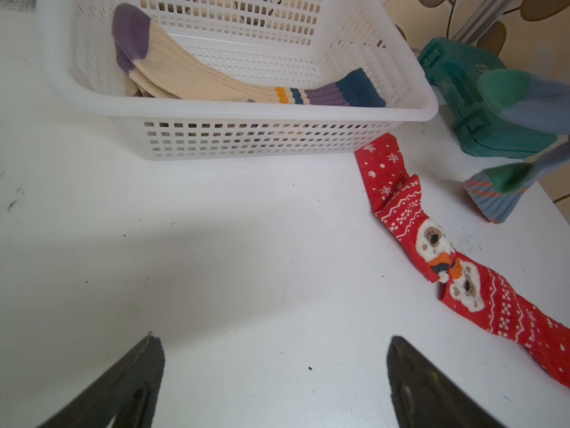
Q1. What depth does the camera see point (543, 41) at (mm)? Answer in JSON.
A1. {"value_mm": 500}

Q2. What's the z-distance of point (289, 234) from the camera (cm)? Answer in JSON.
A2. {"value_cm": 26.2}

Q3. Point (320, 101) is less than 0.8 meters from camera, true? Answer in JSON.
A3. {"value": true}

